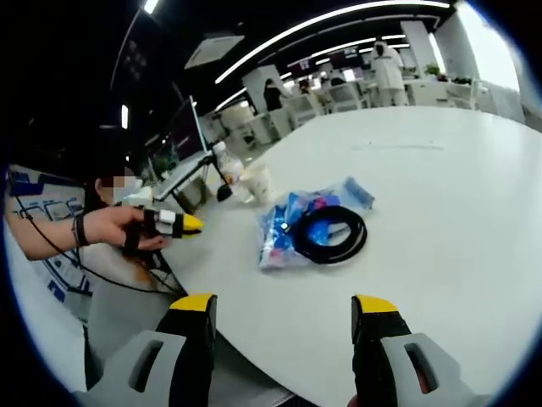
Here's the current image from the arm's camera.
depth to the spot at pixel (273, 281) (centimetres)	25.5
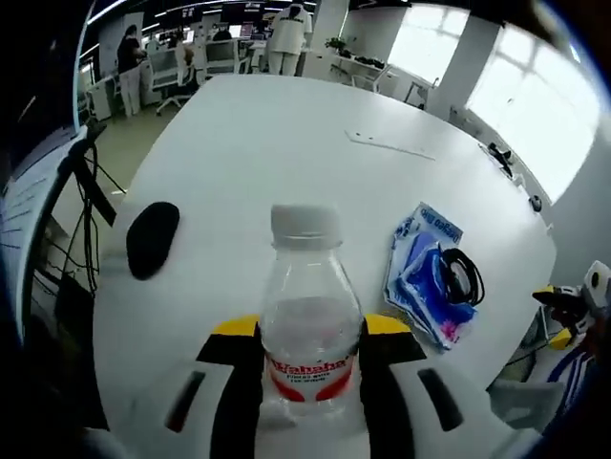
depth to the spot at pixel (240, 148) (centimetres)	33.1
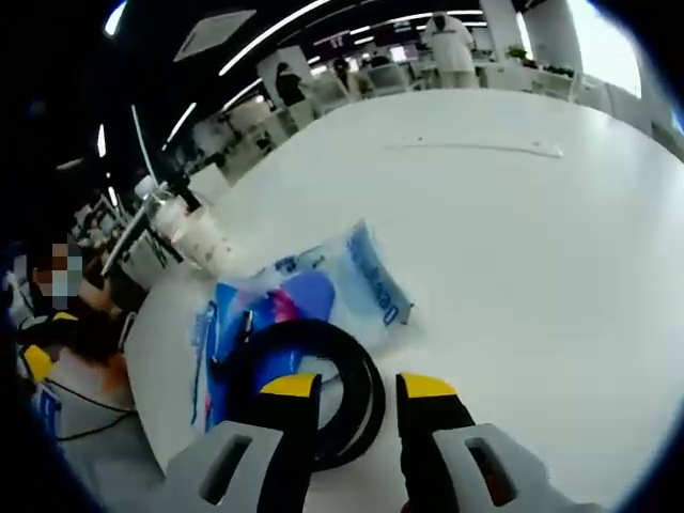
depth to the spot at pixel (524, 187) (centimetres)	17.9
